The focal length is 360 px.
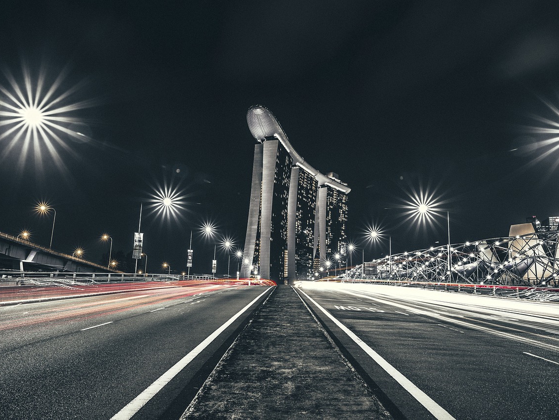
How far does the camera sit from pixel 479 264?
202 feet

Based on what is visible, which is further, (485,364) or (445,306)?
(445,306)

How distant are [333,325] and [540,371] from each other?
5849 mm

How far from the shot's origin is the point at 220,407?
156 inches

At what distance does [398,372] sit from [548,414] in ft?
6.62

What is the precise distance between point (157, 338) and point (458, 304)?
68.5 feet

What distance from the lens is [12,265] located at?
7307 centimetres

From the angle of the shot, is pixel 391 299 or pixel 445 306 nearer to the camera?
pixel 445 306

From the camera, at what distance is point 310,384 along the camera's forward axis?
493 centimetres

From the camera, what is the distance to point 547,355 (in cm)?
742

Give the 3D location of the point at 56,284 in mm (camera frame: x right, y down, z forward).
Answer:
(-18515, 6197, 30101)

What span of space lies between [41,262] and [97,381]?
217 ft

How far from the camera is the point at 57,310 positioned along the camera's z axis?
14362mm

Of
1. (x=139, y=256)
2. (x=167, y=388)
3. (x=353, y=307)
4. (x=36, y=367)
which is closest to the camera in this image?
(x=167, y=388)

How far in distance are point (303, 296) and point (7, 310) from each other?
1858 centimetres

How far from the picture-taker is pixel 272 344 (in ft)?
25.6

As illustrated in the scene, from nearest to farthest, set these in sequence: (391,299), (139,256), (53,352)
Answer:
1. (53,352)
2. (391,299)
3. (139,256)

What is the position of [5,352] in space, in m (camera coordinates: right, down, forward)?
(-5.08, 2.64, 6.73)

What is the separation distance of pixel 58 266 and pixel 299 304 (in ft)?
198

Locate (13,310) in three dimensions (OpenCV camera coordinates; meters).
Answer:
(-10.15, 3.85, 13.82)

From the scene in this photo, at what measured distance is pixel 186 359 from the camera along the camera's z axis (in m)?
6.24

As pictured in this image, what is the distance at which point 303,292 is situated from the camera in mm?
35492

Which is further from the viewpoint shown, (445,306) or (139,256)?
(139,256)
